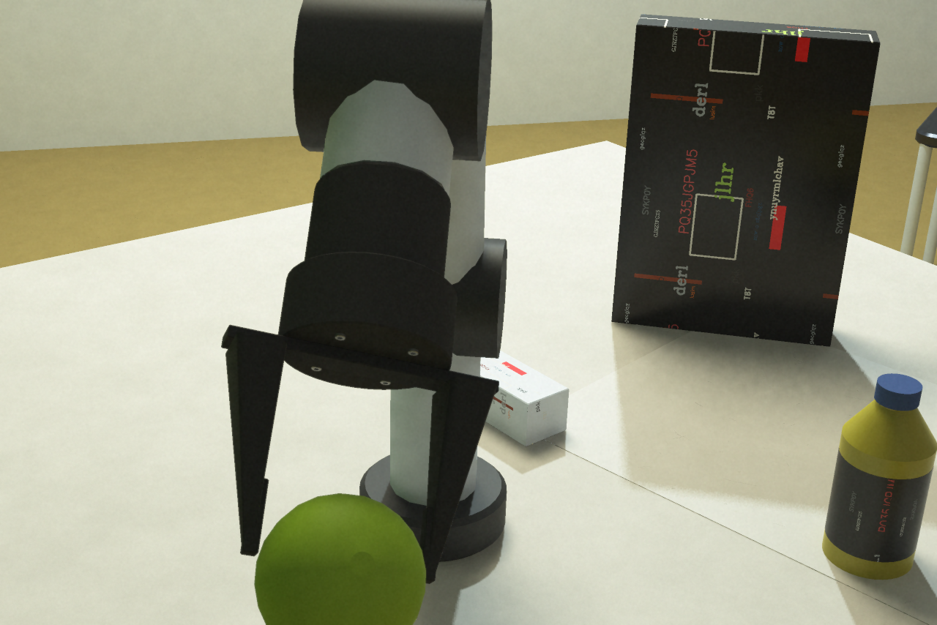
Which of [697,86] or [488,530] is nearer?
[488,530]

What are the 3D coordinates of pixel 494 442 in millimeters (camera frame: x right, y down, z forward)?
(22, 108, 1062)

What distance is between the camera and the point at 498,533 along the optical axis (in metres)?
0.930

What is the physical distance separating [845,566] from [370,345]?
49.0cm

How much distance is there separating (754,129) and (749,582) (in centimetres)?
45.5

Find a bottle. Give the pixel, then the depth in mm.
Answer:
[880,483], 873 mm

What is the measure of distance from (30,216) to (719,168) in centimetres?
267.4

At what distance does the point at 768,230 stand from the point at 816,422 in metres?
0.201

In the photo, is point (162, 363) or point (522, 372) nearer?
point (522, 372)

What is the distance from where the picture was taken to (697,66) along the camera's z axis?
116.0 centimetres

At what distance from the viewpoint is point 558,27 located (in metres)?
4.278

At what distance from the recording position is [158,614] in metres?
0.847

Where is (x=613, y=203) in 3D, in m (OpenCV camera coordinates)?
(0.181, -0.137, 1.602)

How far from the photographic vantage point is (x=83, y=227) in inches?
133.52

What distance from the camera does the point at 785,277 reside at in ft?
4.016

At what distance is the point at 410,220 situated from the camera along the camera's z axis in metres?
0.583

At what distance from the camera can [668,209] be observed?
4.004ft

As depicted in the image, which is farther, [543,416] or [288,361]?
[543,416]
